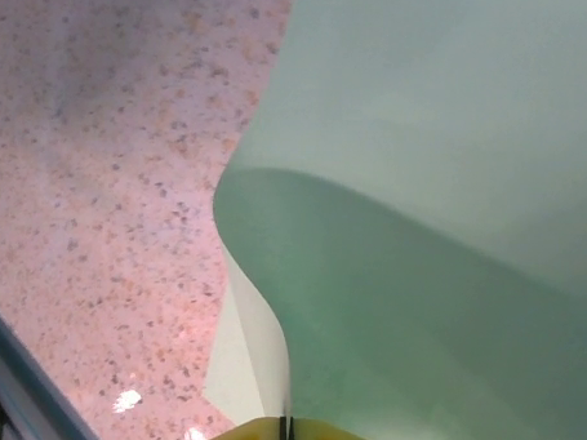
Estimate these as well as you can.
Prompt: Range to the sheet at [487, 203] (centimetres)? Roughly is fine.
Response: 10 cm.

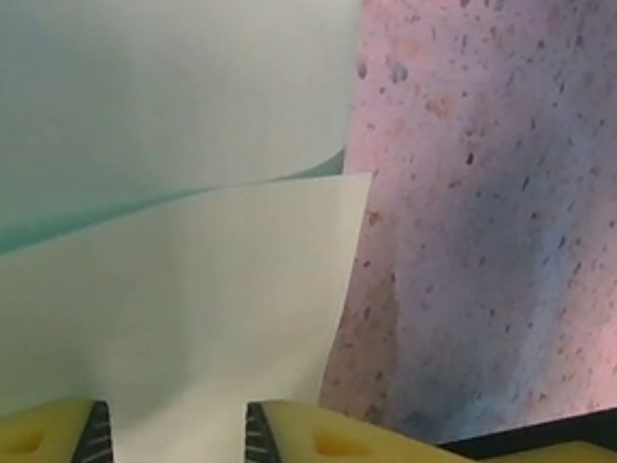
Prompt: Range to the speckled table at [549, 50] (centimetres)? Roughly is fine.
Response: 15 cm.

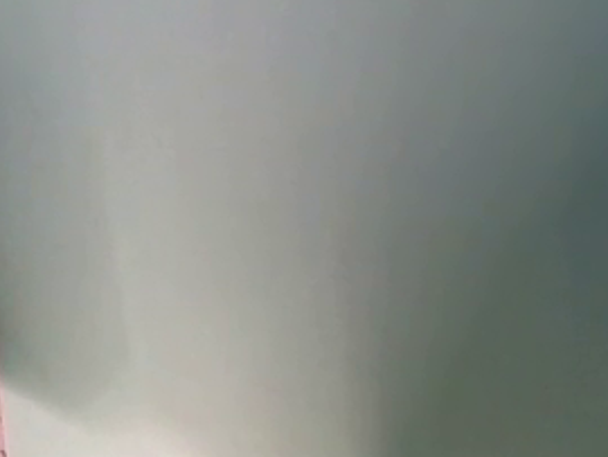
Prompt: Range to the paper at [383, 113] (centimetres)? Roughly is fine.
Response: 9 cm.

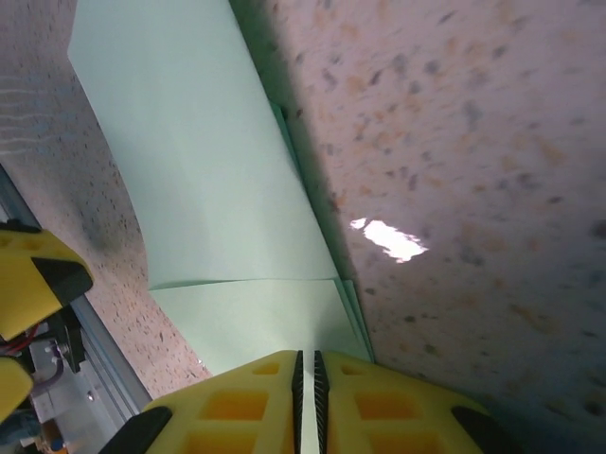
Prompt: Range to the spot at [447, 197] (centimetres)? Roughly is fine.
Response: 6 cm.

